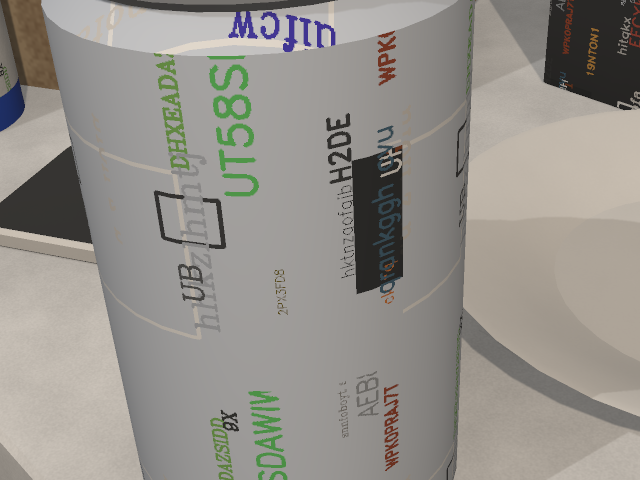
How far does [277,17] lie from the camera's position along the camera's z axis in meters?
0.15

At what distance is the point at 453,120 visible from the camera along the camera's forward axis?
0.571 ft

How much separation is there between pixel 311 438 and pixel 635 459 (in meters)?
0.10

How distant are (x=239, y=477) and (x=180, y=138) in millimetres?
79

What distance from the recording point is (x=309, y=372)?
0.18m

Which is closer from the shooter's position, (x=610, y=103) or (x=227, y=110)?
(x=227, y=110)

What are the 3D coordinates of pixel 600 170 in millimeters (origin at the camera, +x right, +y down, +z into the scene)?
(104, -26, 352)

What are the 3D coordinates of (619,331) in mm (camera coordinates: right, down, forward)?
(89, 27, 284)

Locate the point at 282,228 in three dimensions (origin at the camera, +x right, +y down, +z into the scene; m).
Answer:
(-0.006, -0.002, 0.164)

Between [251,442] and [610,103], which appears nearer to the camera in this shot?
[251,442]

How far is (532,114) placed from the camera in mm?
418

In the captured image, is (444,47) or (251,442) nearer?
(444,47)

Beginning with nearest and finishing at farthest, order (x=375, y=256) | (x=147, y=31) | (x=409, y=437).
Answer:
(x=147, y=31) → (x=375, y=256) → (x=409, y=437)

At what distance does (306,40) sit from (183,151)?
28 millimetres

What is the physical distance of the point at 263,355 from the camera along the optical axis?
0.18 metres

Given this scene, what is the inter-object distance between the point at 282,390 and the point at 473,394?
102 mm

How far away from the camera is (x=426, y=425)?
20.7 cm

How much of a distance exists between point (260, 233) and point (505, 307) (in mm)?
133

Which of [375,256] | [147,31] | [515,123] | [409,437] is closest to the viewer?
[147,31]

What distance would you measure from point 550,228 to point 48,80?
26.2 cm

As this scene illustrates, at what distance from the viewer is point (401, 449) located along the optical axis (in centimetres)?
20.3

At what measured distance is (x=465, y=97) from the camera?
0.583ft

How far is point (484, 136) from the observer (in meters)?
0.40
